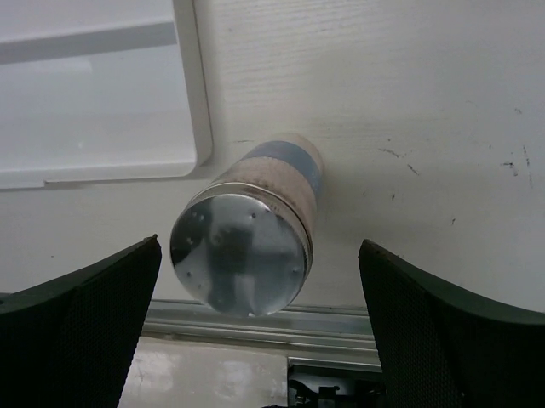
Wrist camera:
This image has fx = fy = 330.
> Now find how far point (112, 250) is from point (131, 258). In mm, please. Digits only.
237
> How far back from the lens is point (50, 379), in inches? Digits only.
3.1
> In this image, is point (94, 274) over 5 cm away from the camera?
Yes.
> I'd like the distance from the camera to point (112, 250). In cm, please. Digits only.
33.0
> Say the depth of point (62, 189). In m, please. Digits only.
0.314
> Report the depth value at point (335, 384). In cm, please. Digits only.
33.8
